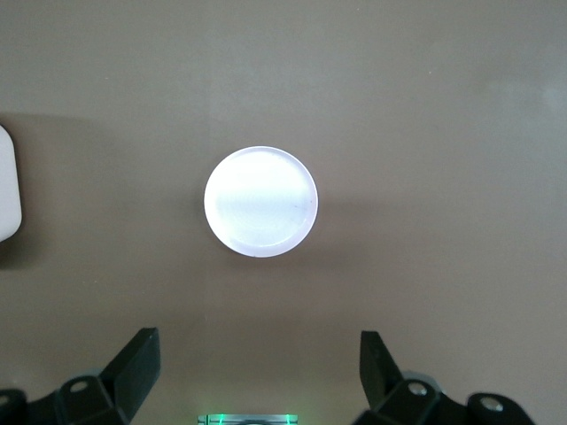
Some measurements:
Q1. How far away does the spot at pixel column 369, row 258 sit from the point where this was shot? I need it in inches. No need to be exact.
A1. 24 in

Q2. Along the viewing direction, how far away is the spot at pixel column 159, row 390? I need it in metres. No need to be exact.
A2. 0.65 m

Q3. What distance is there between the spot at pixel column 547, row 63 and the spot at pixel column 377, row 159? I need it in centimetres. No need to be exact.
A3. 31 cm

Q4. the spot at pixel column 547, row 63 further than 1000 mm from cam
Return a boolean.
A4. false

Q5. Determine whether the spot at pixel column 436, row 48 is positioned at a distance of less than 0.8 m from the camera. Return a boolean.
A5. true

